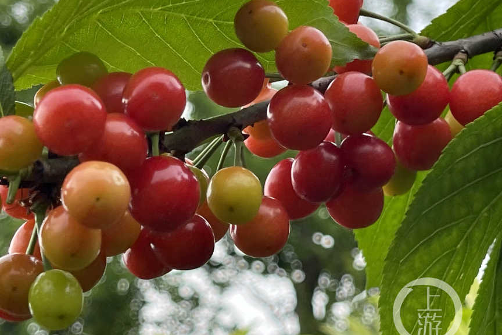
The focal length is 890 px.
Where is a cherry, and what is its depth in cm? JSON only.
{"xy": [163, 193], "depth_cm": 16.3}
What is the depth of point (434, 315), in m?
0.205
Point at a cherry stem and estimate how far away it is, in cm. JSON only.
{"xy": [387, 20], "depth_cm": 22.2}
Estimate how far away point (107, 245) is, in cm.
17.2
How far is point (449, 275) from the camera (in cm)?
20.3
